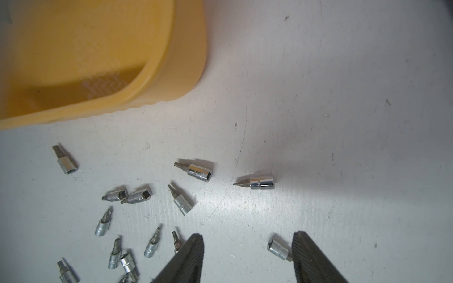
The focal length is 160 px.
**In the left-right direction, how far is the shallow yellow plastic storage box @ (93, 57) from the fingers? I need it in inches.**
For the fingers to line up with the shallow yellow plastic storage box, the hand should shift 5.6in to the left.

**How far is it, along the gripper's heading, from the fingertips to the shallow yellow plastic storage box? I need it in inches.**
The forward distance from the fingertips along the gripper's axis to the shallow yellow plastic storage box is 4.4in.

